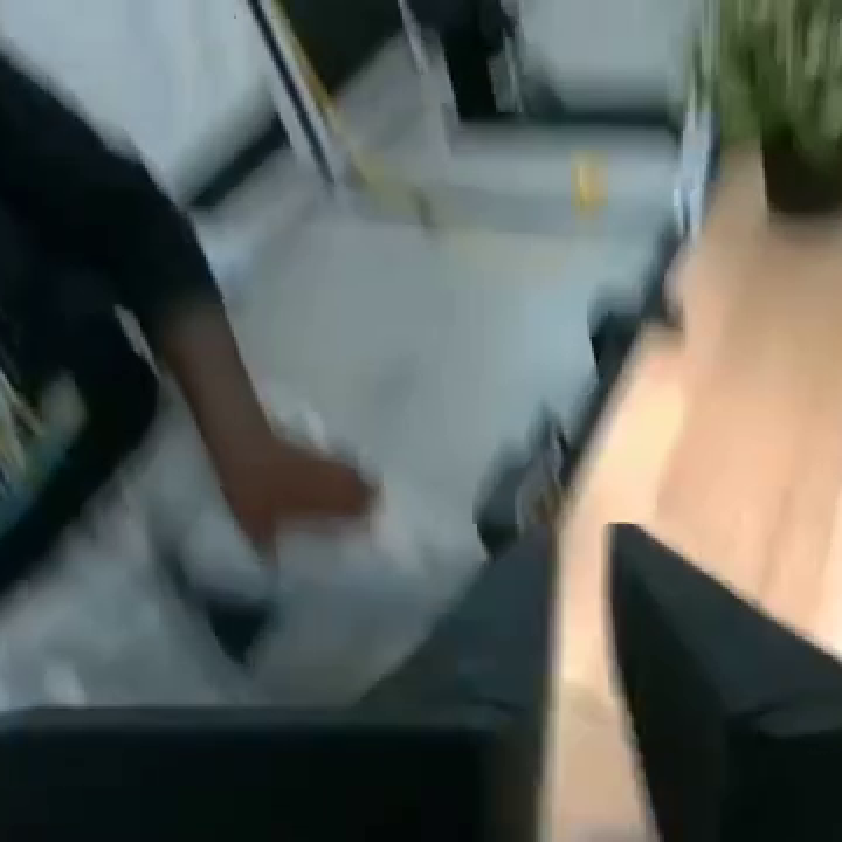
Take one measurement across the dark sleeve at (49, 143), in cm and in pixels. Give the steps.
True size ≈ 9.5 cm
Endpoints: (2, 195), (75, 115)
Size in the image = √((75 − 2)² + (195 − 115)²) = 108 px
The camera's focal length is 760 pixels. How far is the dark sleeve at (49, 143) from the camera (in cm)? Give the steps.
Depth = focal length × true size ÷ size in the image = 760 × 9.5 ÷ 108 = 66.9 cm
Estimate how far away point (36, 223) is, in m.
0.640
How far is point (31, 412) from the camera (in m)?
0.620
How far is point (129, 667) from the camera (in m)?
0.679
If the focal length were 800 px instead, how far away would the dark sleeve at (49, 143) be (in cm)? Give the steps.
Depth = focal length × true size ÷ size in the image = 800 × 9.5 ÷ 108 = 70.4 cm
